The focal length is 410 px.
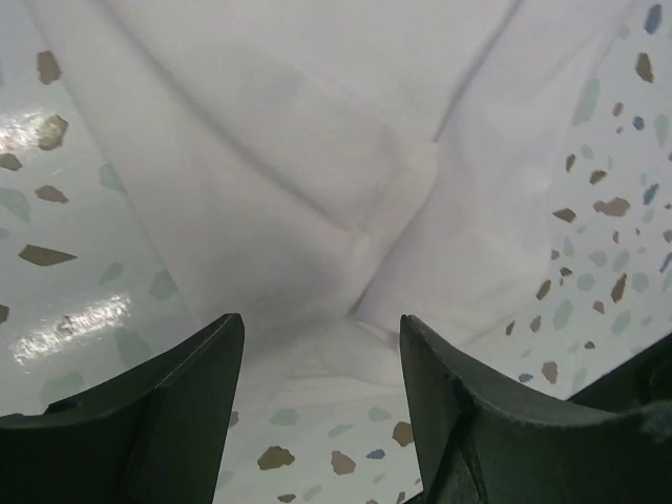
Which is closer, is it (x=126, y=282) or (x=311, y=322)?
(x=126, y=282)

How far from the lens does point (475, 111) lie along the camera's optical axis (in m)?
0.208

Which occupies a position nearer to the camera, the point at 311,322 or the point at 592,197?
the point at 311,322

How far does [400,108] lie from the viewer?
19.4cm

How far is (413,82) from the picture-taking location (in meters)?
0.193

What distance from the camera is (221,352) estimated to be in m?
0.119

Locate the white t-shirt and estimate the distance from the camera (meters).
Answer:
(314, 189), 0.190 meters

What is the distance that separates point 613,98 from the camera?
0.236m

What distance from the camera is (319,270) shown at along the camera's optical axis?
0.200 meters

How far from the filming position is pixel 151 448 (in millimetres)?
75

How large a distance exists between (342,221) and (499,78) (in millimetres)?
110

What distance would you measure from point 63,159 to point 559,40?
0.242 metres

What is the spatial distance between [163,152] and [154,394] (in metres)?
0.117

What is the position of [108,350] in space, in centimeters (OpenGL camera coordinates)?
(-10.2, -4.1, -17.6)

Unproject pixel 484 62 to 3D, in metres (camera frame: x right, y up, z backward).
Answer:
(0.071, 0.097, -0.203)

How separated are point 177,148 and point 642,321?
12.84 inches

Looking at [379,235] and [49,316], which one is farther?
[379,235]

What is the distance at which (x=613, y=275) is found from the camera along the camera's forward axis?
0.895 feet
